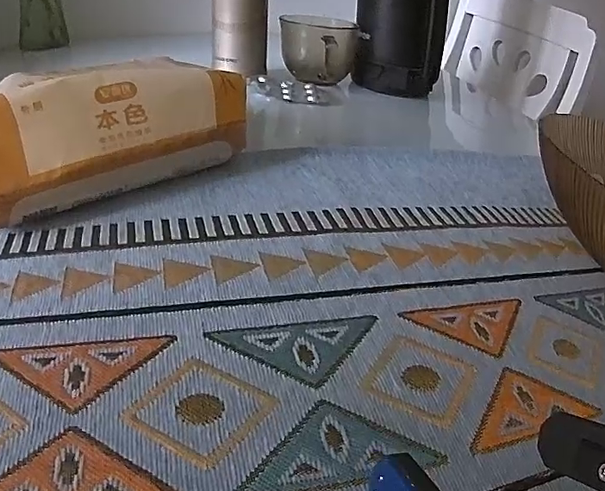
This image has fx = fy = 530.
- Depth order question: does the surface at (x=59, y=328) come after the surface at (x=92, y=98) going away from the camera? (Y/N)
= N
- Nearer to camera: the surface at (x=32, y=61), or the surface at (x=229, y=44)?
= surface at (x=229, y=44)
- What's the camera's distance to the surface at (x=224, y=26) (cm)? Leave out the unit.
= 59.3
- What depth does the camera see the surface at (x=216, y=152) at (cm)? Leave out the unit.
= 36.6
- Looking at this photo, what's the depth of the surface at (x=527, y=164) (cm)? Leave out the unit.
= 50.5
